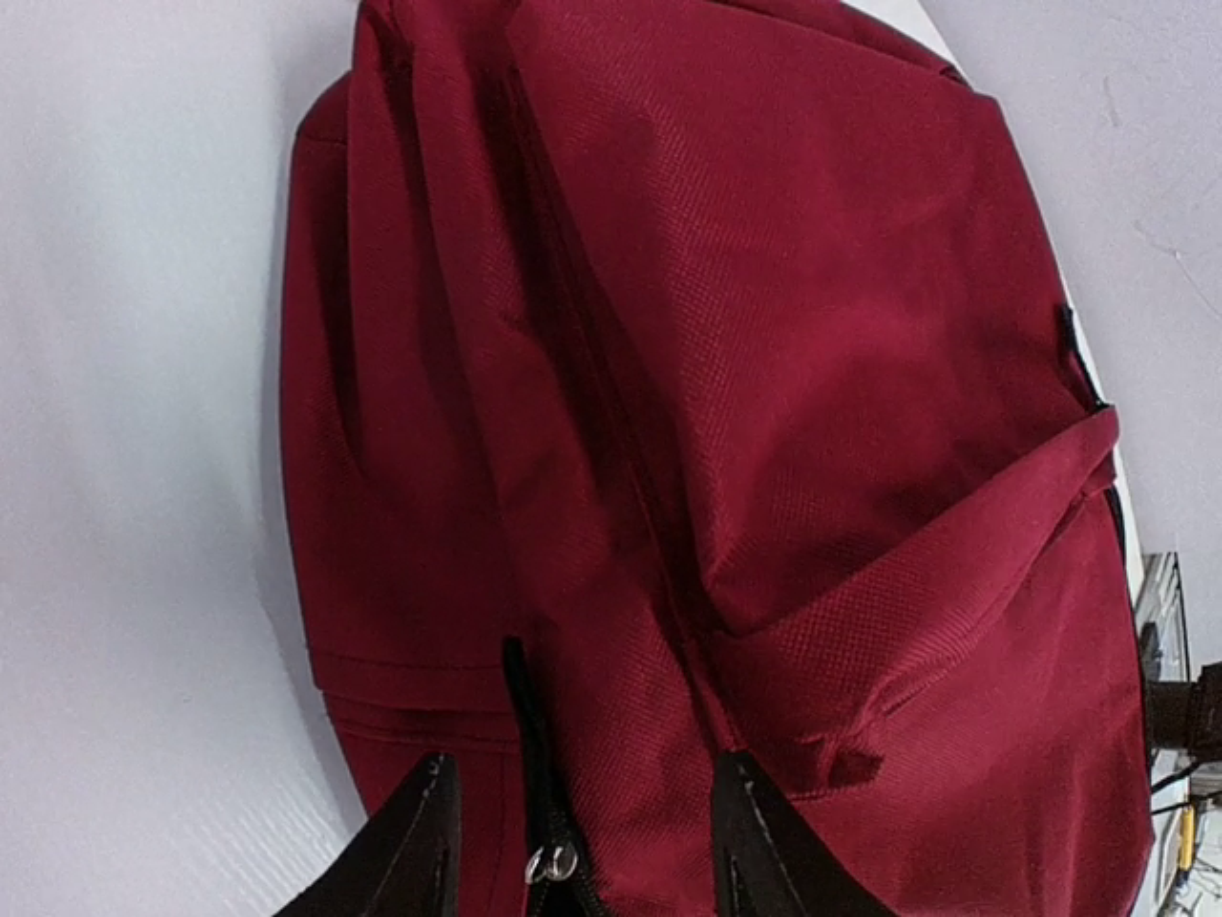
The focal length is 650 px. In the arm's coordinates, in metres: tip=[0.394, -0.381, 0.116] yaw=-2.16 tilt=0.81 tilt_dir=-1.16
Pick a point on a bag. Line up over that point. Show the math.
Bag: at (690, 390)
Where the gripper would land: (531, 742)
Offset right in the picture ≈ 0.014 m
Offset up in the picture ≈ 0.062 m
Picture right, in the arm's axes = (cos(yaw), sin(yaw)) = (cos(-2.16), sin(-2.16)) = (-0.556, -0.831)
Picture up, in the arm's axes = (-sin(yaw), cos(yaw)) = (0.831, -0.556)
Move = offset right × picture right + offset up × picture up = 0.014 × (-0.556, -0.831) + 0.062 × (0.831, -0.556) = (0.044, -0.046) m
New position = tip + move = (0.394, -0.381) + (0.044, -0.046) = (0.438, -0.427) m
Distance to move = √(0.044² + (-0.046)²) = 0.064 m
Already lined up (within 0.02 m)? 0.064 ≥ 0.02, so no
